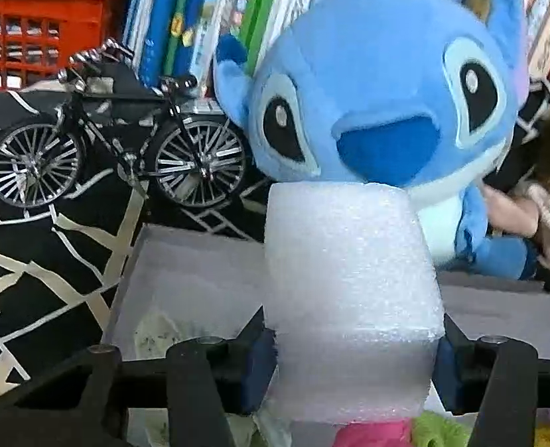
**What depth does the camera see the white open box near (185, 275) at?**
26.7 cm

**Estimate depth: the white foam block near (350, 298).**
12.1 cm

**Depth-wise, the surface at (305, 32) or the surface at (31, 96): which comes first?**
The surface at (305, 32)

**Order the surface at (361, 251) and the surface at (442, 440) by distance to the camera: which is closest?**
The surface at (361, 251)

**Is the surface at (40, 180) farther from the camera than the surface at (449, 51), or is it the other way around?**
The surface at (40, 180)

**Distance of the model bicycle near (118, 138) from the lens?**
31.1 cm

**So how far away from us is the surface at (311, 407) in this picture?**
12.7 cm

